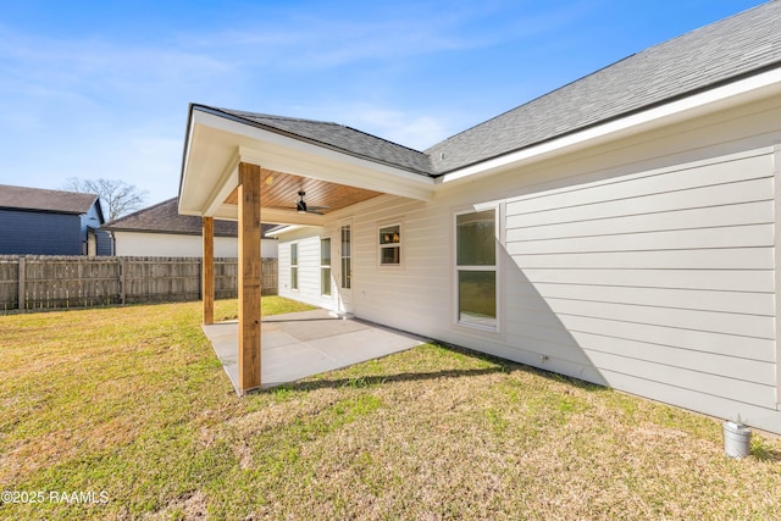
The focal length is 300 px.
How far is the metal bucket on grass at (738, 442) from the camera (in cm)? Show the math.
Edge pixels: (736, 422), (736, 458)
Physical size ≈ 26.2 cm
Apparent size = 458 − 422 = 36 px
Distance = focal length × physical size / apparent size = 300 × 26.2 / 36 = 218.3 cm
